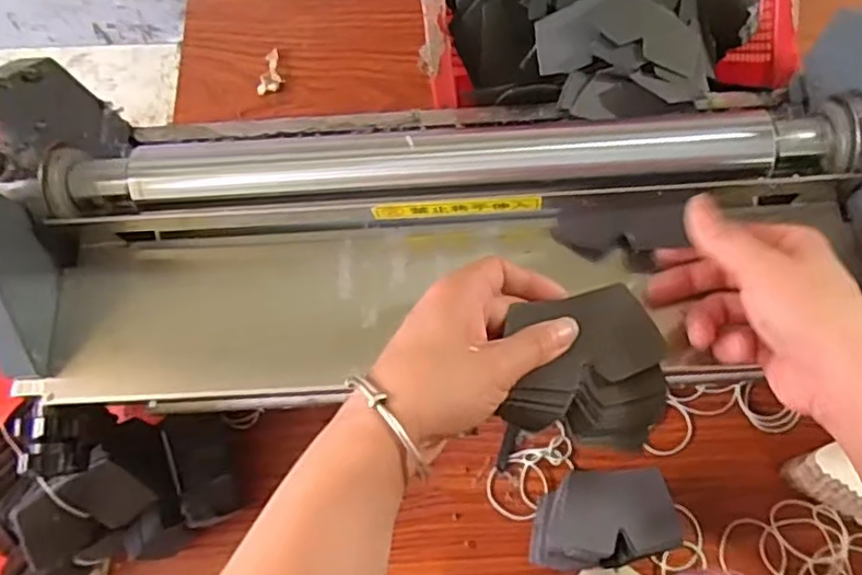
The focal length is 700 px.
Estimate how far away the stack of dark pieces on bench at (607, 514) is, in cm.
53.0
